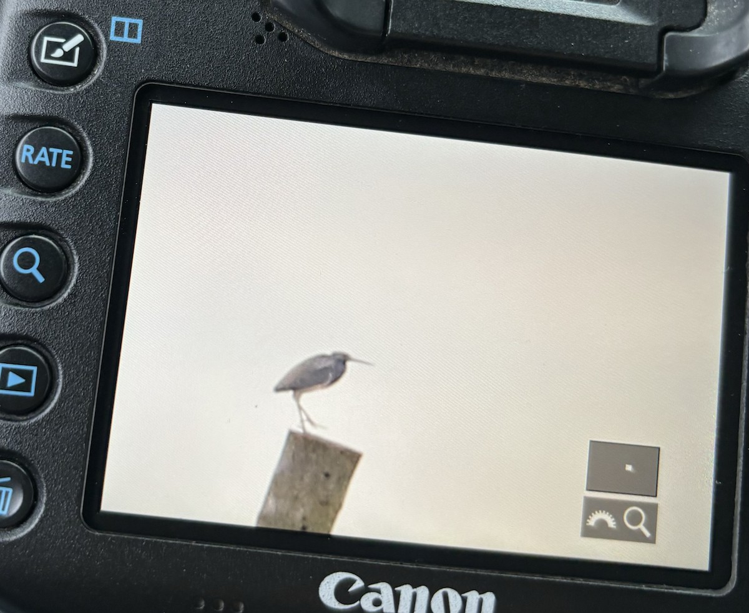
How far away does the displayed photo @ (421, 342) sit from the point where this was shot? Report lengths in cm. 12.9 cm or so.
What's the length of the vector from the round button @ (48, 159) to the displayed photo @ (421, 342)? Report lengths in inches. Best guess: 1.8 in.
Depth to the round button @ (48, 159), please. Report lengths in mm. Roughly 128 mm.
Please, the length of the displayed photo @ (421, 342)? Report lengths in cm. Around 6.7 cm long.
